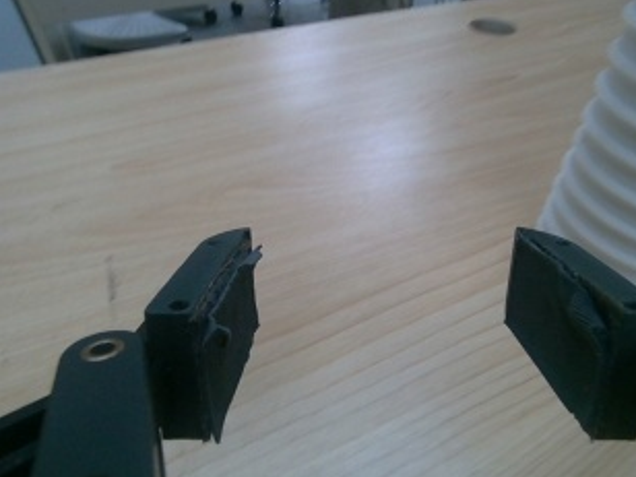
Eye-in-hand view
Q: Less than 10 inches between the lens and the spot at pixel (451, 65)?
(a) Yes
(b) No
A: b
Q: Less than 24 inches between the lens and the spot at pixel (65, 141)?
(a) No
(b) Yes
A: b
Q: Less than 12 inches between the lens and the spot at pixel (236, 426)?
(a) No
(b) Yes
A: b
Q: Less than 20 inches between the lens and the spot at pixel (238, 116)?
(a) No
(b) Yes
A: b
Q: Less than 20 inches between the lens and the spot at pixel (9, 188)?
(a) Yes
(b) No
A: a
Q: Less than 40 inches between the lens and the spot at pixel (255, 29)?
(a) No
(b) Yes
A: a
